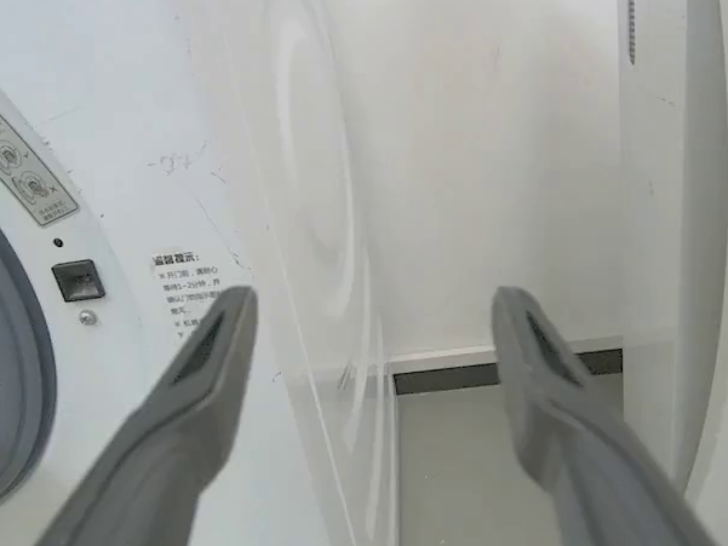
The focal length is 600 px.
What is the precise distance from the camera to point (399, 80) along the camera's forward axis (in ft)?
2.406

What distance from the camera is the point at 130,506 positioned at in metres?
0.069

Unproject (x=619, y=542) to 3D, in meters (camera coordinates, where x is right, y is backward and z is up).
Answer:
(0.029, -0.066, -0.030)

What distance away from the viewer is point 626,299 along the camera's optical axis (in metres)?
0.655

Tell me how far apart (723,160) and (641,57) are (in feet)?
0.384

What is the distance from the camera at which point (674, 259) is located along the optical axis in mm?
501

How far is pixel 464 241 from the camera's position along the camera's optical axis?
821 millimetres

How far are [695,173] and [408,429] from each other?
0.553m

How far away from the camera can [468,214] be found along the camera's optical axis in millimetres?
803

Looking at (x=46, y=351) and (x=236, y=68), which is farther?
(x=46, y=351)

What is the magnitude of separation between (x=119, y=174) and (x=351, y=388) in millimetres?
306

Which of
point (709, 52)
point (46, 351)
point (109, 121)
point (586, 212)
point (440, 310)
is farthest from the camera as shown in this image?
point (440, 310)

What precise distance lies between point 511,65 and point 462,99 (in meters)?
0.070

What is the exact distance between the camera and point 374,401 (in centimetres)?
65.2

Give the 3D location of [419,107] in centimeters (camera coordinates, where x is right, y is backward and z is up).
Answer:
(7.0, -74.7, 20.8)

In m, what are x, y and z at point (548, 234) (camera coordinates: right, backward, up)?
(0.249, -0.806, 0.052)

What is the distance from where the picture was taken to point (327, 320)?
45.7cm

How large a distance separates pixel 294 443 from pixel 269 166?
0.158 m

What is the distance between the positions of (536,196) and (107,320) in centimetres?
60.4

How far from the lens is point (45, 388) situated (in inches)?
13.71

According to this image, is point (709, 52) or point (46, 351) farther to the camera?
point (709, 52)

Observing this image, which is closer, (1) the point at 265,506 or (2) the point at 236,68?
(2) the point at 236,68

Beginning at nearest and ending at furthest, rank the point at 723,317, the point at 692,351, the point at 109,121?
the point at 109,121, the point at 723,317, the point at 692,351
